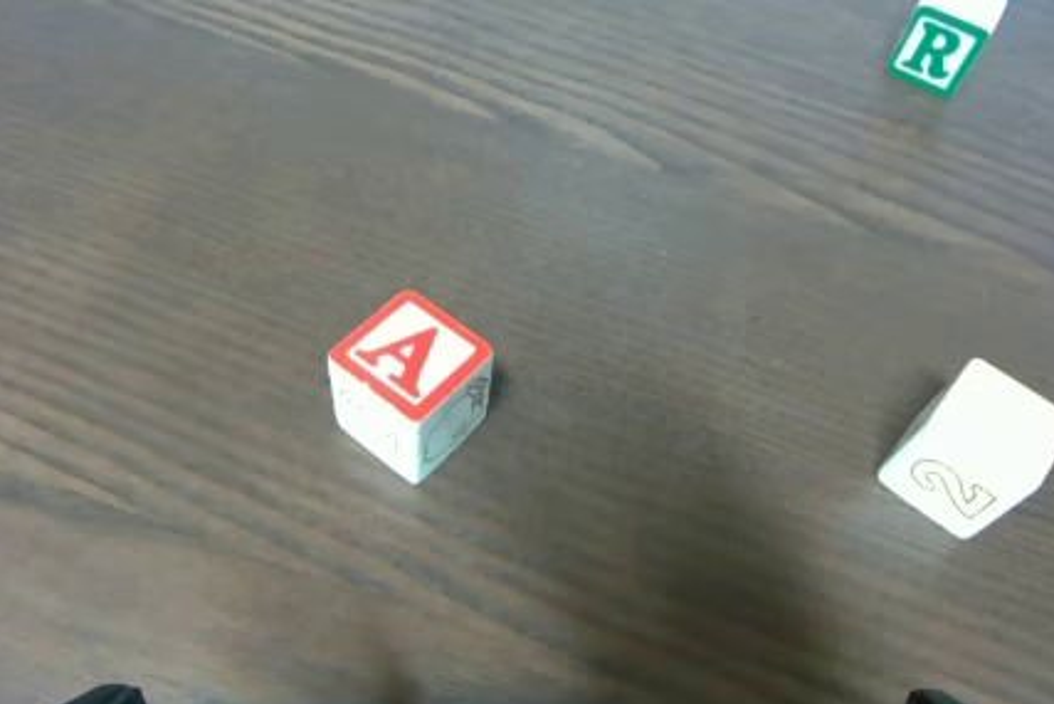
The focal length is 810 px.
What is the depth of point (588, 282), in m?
0.26
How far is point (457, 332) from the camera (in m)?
0.20
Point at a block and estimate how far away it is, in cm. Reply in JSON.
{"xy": [983, 443], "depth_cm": 20.1}
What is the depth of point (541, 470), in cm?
21.8
